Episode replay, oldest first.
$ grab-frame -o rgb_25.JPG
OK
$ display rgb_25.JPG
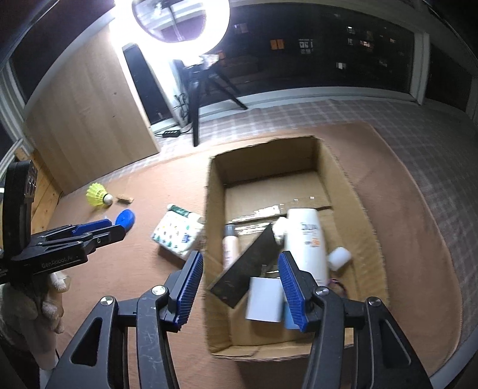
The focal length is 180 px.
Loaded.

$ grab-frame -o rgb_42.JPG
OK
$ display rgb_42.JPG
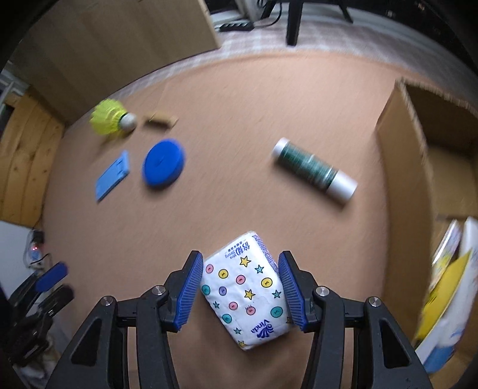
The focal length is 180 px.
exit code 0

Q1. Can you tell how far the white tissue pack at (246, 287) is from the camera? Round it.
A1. Somewhere near 11 centimeters.

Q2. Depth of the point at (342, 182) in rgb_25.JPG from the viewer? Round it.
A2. The point at (342, 182) in rgb_25.JPG sits about 20 centimeters away.

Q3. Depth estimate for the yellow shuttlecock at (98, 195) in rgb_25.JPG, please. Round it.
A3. Around 36 centimeters.

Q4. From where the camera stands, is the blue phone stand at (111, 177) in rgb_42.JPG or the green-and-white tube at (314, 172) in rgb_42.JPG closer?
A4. Closer: the green-and-white tube

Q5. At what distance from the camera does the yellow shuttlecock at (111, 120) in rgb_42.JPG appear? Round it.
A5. 20 centimeters, roughly.

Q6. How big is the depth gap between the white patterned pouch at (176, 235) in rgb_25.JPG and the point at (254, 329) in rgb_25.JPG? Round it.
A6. 7 centimeters behind.

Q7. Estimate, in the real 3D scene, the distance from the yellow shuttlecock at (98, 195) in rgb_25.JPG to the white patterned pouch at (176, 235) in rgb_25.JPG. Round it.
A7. It comes to 30 centimeters.

